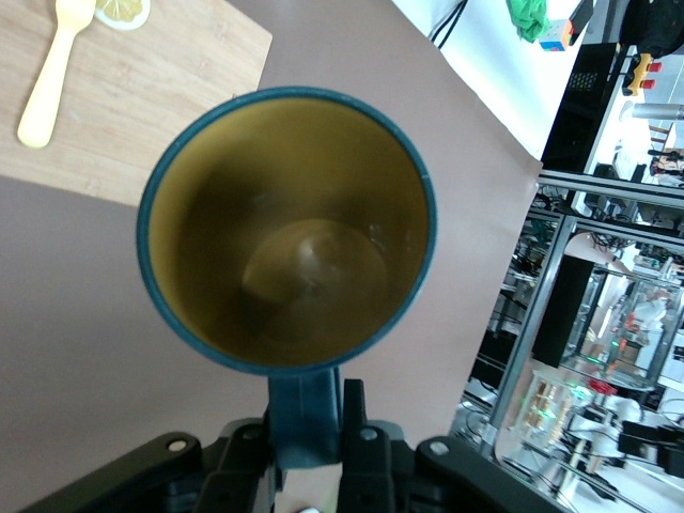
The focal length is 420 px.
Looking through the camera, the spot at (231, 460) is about 10.4 centimeters away.
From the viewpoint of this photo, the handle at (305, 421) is 11.4 centimeters away.
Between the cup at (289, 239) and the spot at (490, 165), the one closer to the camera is the cup at (289, 239).
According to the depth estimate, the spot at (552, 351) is 181.1 centimeters from the camera.
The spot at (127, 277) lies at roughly 46.3 centimeters from the camera.
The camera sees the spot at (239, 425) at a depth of 12.3 centimeters.
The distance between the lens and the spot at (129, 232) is 45.0 centimeters.
